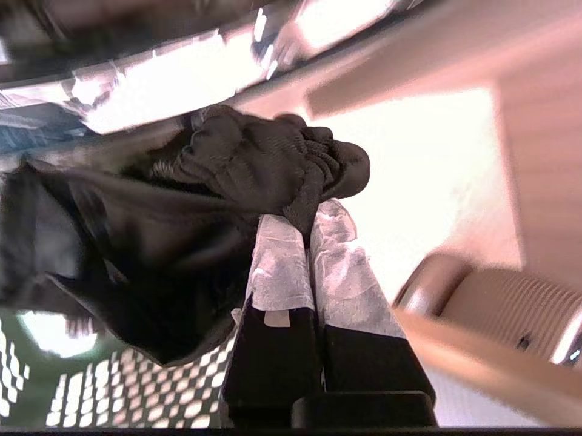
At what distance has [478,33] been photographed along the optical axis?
36.8cm

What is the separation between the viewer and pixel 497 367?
380mm

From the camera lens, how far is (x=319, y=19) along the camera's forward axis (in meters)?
0.22

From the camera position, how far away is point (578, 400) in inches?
12.48

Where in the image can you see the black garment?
[166,243]

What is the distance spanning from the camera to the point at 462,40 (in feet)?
1.27

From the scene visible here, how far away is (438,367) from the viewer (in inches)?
18.06

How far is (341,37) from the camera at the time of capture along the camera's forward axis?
0.801 feet
